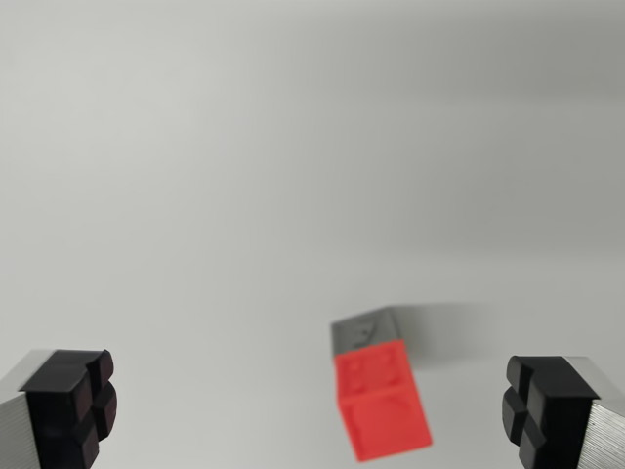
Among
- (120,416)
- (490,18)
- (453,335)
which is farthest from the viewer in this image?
(120,416)

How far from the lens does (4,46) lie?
1.157 feet

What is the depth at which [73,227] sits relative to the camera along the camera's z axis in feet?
1.32

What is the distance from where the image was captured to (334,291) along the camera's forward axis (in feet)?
1.39

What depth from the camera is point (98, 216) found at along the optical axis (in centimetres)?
39.8

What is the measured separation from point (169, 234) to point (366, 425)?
0.697 feet

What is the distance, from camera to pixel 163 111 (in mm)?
369

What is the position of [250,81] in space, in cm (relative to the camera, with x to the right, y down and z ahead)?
(-5.1, -11.2, 36.1)

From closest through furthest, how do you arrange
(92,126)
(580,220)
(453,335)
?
1. (92,126)
2. (580,220)
3. (453,335)

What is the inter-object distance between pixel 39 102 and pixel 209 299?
198mm

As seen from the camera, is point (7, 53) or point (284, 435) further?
point (284, 435)

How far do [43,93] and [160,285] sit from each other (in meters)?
0.17

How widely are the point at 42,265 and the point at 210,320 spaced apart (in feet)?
0.47

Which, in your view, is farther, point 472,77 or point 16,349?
point 16,349

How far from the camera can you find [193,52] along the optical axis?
35.4cm

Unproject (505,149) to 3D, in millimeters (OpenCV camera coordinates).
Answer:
(141, -66, 379)

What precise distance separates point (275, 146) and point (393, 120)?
0.09 metres

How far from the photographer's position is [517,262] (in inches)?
16.25

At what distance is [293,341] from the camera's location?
1.444ft

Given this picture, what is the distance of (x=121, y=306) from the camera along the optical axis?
427mm

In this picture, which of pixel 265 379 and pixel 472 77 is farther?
pixel 265 379

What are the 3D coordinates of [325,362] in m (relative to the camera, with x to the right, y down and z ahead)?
(0.005, 0.115, 0.448)

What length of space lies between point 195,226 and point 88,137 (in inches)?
4.05
